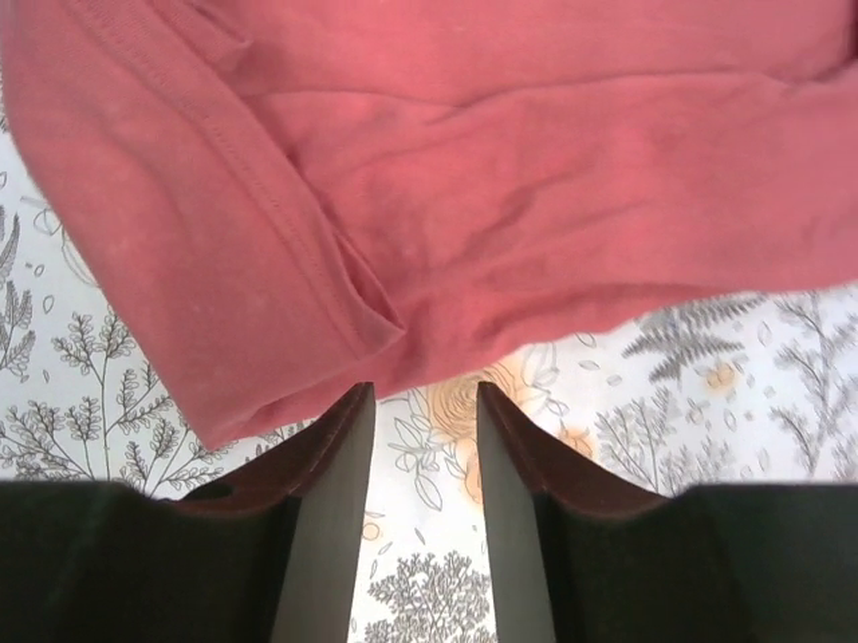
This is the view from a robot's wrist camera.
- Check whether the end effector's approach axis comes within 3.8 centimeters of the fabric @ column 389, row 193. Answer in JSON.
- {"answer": true}
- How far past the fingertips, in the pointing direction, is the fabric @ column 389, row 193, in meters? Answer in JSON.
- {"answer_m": 0.084}
